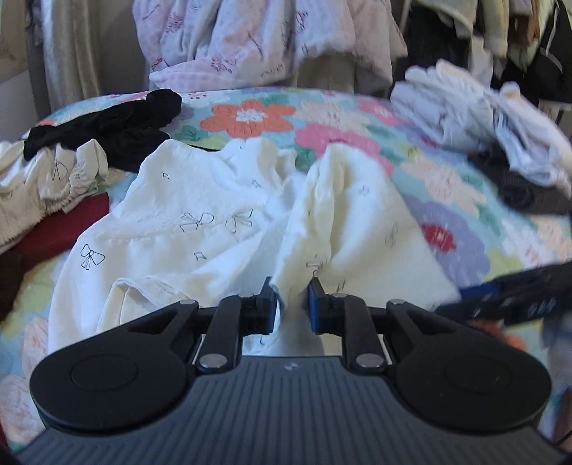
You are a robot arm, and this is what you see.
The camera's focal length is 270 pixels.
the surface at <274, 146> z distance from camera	29.9 cm
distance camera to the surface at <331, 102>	57.3 cm
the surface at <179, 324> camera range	7.4 cm
